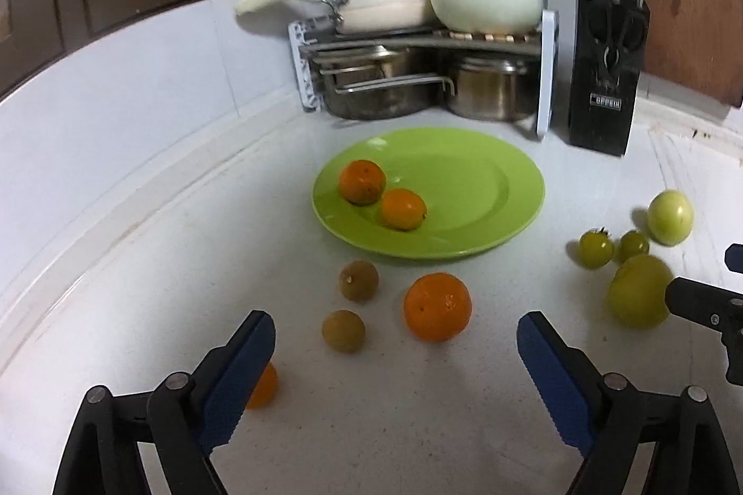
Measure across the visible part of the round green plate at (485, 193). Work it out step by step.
Real size: about 21.4 cm
Opposite edges: (311, 193), (545, 193)
Size in the image = 545 - 311 = 234 px
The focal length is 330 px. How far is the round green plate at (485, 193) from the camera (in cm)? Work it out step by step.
Distance from the camera = focal length * real size / size in the image = 330 * 21.4 / 234 = 30.2 cm
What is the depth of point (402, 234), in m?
0.256
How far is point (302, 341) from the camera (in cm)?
20.1
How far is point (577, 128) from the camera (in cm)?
35.9
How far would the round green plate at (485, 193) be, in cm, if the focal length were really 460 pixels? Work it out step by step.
Distance from the camera = focal length * real size / size in the image = 460 * 21.4 / 234 = 42.1 cm
